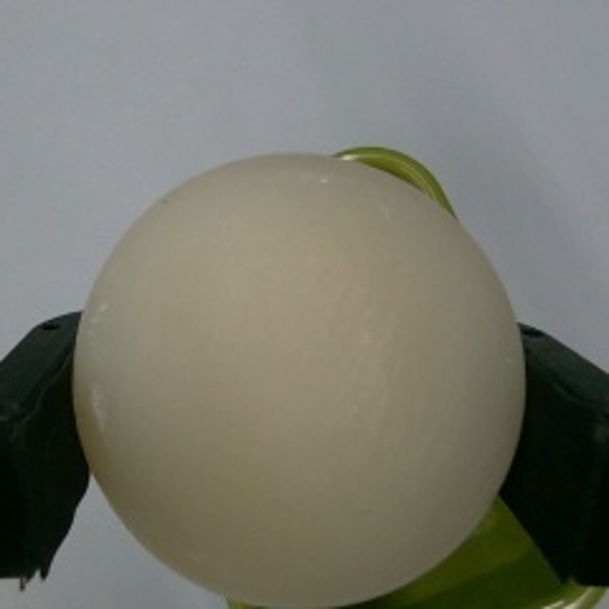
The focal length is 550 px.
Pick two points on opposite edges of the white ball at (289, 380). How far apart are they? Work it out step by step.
Physical size ≈ 6.1 cm
Endpoints: (74, 380), (523, 380)
Size in the image = 523 - 74 = 449 px
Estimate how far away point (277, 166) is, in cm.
7.6
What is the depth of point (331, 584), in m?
0.066
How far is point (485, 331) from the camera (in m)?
0.072
